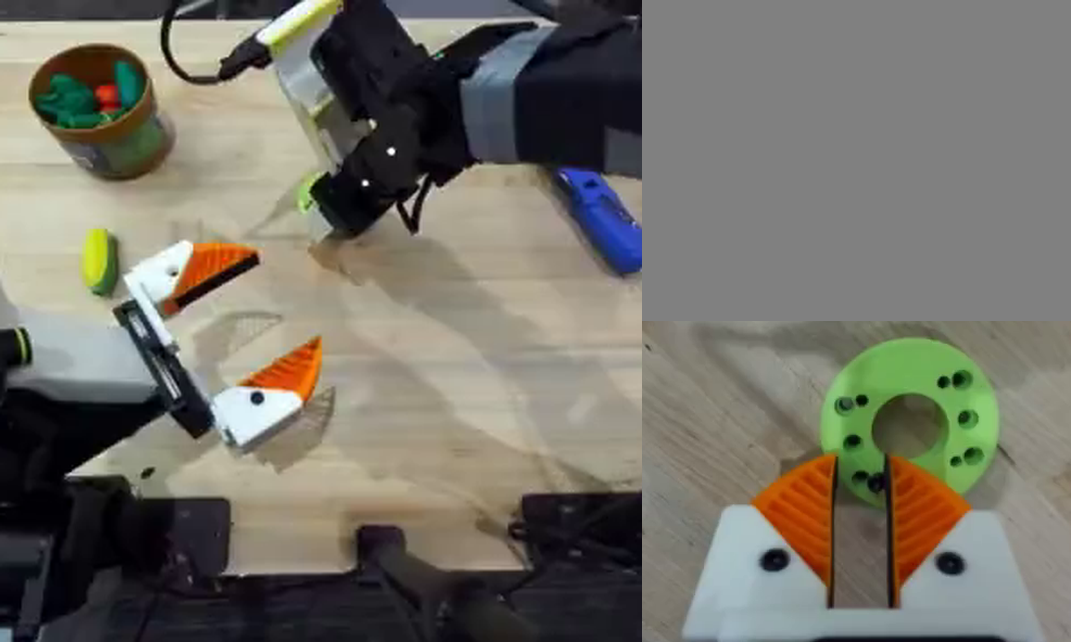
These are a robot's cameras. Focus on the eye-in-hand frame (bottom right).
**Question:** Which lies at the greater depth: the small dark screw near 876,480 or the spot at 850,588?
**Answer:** the spot at 850,588

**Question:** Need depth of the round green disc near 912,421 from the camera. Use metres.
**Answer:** 0.218 m

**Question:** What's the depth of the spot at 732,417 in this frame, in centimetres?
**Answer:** 21.9 cm

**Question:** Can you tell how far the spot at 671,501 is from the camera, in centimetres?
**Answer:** 23.0 cm

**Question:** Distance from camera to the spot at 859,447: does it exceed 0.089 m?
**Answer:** yes

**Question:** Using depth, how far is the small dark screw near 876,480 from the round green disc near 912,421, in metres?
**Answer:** 0.039 m

